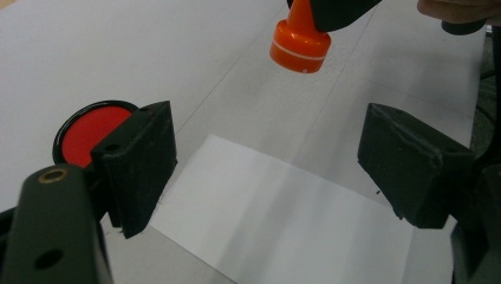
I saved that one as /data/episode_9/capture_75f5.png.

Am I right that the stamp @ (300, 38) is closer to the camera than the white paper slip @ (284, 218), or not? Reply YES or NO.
YES
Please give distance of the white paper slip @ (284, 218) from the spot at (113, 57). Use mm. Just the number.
225
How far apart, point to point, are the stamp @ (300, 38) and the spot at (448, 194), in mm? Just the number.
78
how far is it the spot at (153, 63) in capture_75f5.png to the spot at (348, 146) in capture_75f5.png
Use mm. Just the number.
193
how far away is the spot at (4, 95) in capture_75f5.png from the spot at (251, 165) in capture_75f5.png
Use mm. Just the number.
236
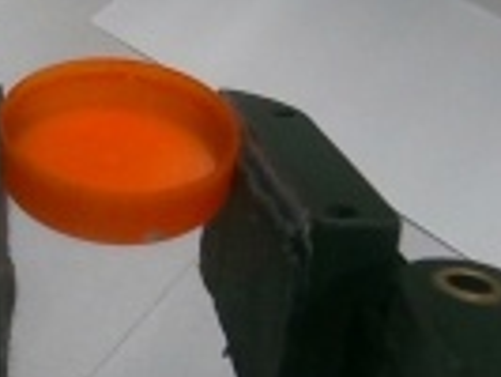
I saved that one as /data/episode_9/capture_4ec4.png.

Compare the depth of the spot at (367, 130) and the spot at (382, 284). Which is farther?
spot at (367, 130)
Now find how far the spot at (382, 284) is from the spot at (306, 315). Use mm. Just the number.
8
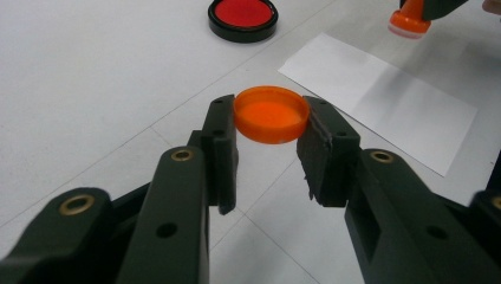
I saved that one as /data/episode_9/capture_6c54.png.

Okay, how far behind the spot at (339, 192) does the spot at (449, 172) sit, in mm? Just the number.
91
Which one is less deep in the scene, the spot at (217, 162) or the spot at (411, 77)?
spot at (217, 162)
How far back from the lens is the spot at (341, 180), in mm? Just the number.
87
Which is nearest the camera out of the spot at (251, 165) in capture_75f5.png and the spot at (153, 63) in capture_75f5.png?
spot at (251, 165) in capture_75f5.png
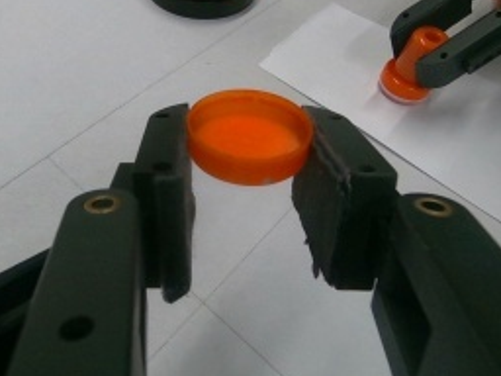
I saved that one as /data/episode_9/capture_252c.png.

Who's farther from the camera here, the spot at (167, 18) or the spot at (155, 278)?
spot at (167, 18)
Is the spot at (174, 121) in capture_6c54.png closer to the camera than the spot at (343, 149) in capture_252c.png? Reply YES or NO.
NO
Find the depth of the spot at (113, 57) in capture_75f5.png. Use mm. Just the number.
253
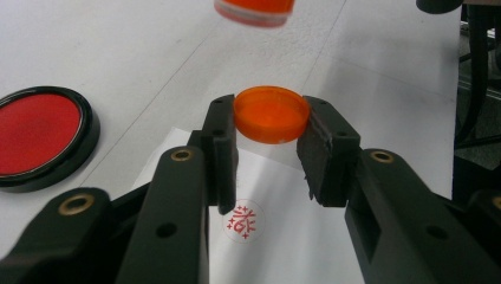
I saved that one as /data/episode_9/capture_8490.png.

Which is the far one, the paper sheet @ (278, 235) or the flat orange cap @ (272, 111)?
paper sheet
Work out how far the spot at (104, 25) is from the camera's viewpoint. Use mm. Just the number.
219
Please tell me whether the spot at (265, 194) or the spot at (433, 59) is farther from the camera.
spot at (433, 59)
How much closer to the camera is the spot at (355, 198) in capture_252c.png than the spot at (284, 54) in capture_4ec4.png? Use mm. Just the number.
147
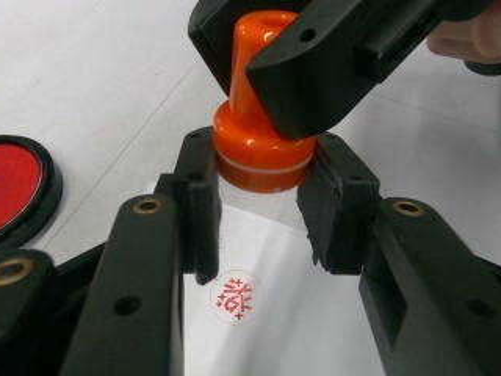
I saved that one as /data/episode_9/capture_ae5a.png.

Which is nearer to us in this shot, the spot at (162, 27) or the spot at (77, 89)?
spot at (77, 89)
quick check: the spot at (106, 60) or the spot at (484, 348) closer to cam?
spot at (484, 348)
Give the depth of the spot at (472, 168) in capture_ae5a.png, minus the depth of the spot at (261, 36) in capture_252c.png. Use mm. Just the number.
-50
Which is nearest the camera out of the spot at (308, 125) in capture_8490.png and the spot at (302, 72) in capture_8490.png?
spot at (308, 125) in capture_8490.png
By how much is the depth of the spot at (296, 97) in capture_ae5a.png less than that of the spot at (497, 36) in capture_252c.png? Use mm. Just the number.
124
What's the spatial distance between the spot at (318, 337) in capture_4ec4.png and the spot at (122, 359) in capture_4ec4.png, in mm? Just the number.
84
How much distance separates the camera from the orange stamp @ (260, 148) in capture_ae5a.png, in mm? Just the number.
85
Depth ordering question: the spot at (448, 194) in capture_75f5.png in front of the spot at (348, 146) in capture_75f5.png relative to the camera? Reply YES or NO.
YES
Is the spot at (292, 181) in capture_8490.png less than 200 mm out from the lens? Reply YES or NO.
YES
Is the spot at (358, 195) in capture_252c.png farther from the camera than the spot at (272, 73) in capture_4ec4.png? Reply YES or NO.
NO
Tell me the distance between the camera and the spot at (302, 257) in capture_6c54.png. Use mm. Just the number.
142
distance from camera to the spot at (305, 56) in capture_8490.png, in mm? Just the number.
211
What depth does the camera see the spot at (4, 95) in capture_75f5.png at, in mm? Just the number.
232
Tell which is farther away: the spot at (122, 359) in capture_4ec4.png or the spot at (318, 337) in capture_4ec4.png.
spot at (122, 359) in capture_4ec4.png
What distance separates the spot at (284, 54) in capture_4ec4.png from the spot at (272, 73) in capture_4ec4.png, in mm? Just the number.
9
